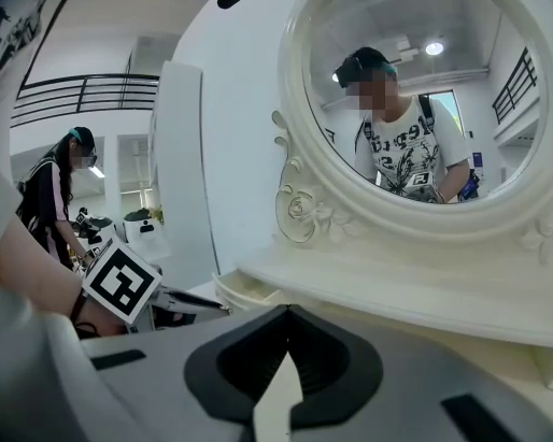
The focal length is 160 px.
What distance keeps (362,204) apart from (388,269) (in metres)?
0.114

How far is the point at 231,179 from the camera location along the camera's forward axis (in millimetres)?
656

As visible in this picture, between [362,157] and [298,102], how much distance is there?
0.571 ft

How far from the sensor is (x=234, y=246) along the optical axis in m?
0.747

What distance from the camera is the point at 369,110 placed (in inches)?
8.65

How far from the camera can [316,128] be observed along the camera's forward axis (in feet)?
0.922

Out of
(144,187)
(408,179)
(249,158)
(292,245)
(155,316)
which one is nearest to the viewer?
(155,316)

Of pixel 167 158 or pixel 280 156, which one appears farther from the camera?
pixel 167 158

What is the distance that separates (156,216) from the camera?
3.017 feet

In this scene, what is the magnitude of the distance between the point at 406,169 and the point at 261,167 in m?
0.395

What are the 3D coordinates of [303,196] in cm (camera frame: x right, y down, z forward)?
(5.4, -4.9, 31.5)

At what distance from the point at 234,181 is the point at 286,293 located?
512 millimetres

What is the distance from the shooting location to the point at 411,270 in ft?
0.645

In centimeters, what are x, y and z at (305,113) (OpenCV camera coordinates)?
(5.4, -21.5, 28.6)

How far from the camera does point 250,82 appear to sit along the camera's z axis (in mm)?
462

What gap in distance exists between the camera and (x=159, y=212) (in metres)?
0.874

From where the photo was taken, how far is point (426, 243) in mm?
176

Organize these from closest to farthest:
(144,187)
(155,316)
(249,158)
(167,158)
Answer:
(155,316)
(249,158)
(167,158)
(144,187)

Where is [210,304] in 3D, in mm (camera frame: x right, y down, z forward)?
(-107, 134, 236)

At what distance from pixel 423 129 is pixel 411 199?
0.357 ft

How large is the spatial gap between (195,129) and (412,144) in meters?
1.021

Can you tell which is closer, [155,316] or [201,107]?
[155,316]

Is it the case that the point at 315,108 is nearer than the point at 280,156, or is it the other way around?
the point at 315,108
